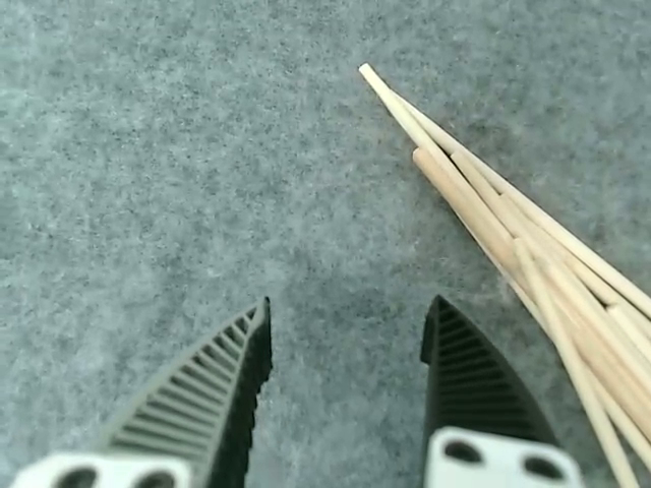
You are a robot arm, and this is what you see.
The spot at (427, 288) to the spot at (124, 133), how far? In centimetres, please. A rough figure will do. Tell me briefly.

Going straight from the spot at (427, 288) to the spot at (124, 133) covers 13 centimetres.

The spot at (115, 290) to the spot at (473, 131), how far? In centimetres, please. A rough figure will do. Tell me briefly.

Going straight from the spot at (115, 290) to the spot at (473, 131) covers 15 centimetres.

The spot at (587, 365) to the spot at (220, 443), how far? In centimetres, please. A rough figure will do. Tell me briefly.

Going straight from the spot at (587, 365) to the spot at (220, 443) covers 12 centimetres.

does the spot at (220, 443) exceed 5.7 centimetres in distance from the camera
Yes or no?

Yes

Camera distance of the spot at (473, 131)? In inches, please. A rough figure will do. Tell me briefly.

The range from the camera to the spot at (473, 131) is 7 inches.

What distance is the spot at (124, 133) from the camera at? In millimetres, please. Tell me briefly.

The spot at (124, 133) appears at a camera distance of 175 millimetres.

